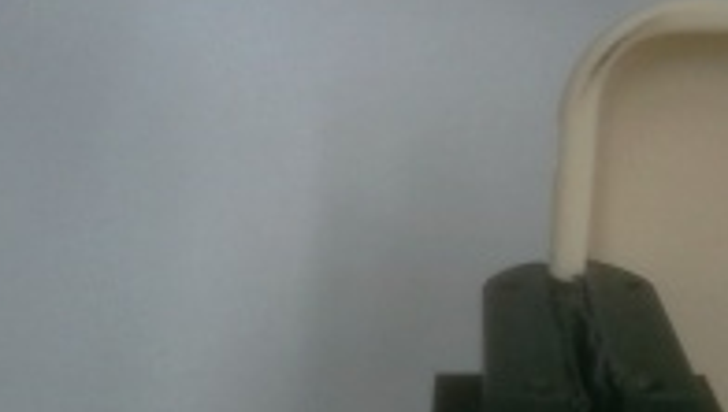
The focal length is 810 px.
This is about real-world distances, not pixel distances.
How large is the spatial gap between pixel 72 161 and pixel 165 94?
2.6 cm

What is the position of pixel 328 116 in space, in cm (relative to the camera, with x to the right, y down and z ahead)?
(-0.8, -2.1, 20.2)

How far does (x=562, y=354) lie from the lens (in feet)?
0.268

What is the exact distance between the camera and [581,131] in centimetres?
9.8

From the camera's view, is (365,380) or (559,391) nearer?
(559,391)

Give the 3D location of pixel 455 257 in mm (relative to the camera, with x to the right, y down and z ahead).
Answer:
(21, 12, 186)

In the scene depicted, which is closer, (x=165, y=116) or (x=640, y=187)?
(x=640, y=187)

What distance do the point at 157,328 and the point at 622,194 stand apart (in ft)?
0.342

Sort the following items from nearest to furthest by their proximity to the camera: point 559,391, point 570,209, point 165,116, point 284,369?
1. point 559,391
2. point 570,209
3. point 284,369
4. point 165,116

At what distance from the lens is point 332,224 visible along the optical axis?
7.39 inches

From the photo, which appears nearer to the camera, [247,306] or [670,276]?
[670,276]

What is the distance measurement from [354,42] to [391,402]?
0.308 ft

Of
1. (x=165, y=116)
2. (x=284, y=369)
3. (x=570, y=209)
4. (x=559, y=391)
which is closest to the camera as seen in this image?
(x=559, y=391)

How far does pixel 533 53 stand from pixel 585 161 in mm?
126

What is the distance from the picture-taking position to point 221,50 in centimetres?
20.8

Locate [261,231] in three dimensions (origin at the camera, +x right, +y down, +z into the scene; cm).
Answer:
(-2.2, 0.6, 18.5)

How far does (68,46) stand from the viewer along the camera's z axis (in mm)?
204

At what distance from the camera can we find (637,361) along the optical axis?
0.076 meters

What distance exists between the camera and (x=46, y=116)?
0.195m

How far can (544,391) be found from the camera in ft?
0.241

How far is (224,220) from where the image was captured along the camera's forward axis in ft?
0.610

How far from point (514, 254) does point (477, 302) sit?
1.6 cm
